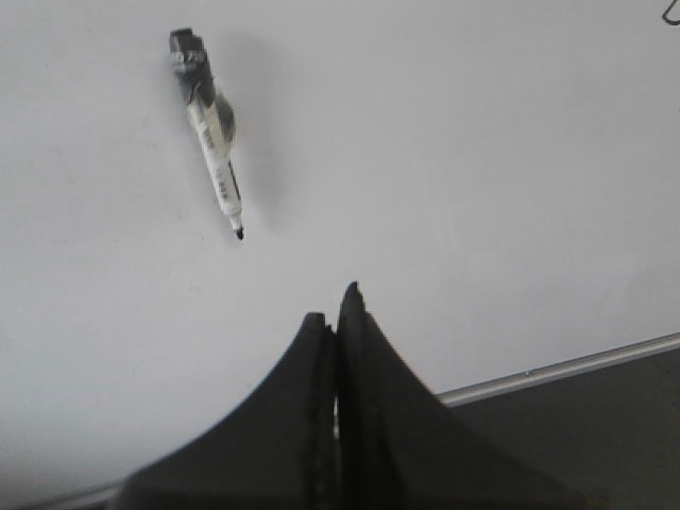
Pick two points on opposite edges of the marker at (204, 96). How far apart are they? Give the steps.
Real size ≈ 11.1 cm
Edge pixels: (180, 28), (240, 200)
Apparent size = √((240 - 180)² + (200 - 28)²) = 182 px
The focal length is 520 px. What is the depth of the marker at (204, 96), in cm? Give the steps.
Distance = focal length · real size / apparent size = 520 · 11.1 / 182 = 31.7 cm
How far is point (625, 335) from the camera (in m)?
0.48
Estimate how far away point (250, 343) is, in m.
0.42
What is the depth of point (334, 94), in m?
0.36
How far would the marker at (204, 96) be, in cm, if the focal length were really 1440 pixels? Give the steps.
Distance = focal length · real size / apparent size = 1440 · 11.1 / 182 = 87.8 cm
